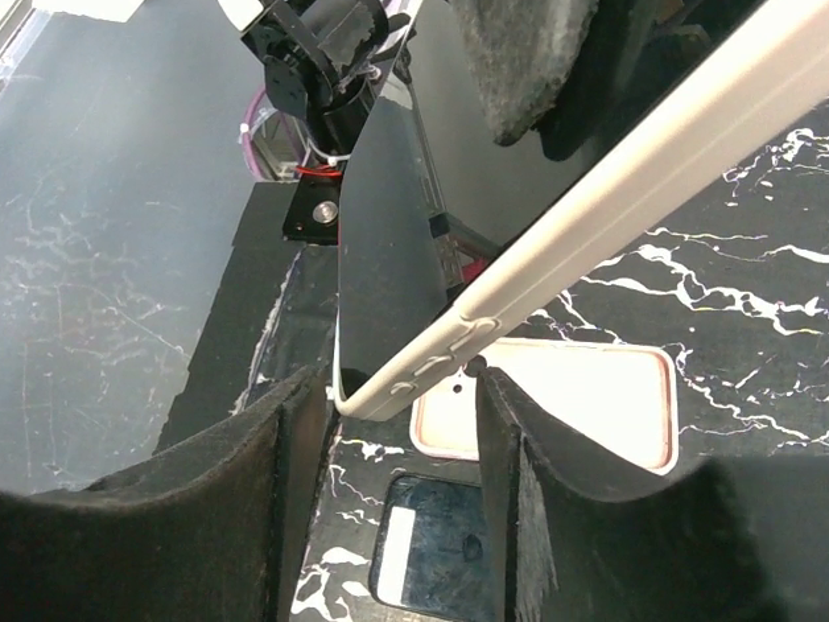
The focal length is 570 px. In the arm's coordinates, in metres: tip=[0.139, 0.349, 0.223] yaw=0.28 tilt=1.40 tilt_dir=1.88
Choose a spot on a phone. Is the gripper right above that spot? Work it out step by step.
Phone: at (452, 198)
Spot straight below the gripper: (397, 378)
Offset right in the picture ≈ 0.024 m
Offset up in the picture ≈ 0.001 m
Picture right, in the arm's axes = (cos(yaw), sin(yaw)) = (cos(0.28), sin(0.28)) = (0.961, 0.276)
Picture up, in the arm's axes = (-sin(yaw), cos(yaw)) = (-0.276, 0.961)
Move = offset right × picture right + offset up × picture up = 0.024 × (0.961, 0.276) + 0.001 × (-0.276, 0.961) = (0.023, 0.008) m
Goal = tip + move = (0.139, 0.349) + (0.023, 0.008) = (0.162, 0.357) m
Distance to move = √(0.023² + 0.008²) = 0.024 m
Lined up (within 0.02 m)? 0.024 ≥ 0.02, so no
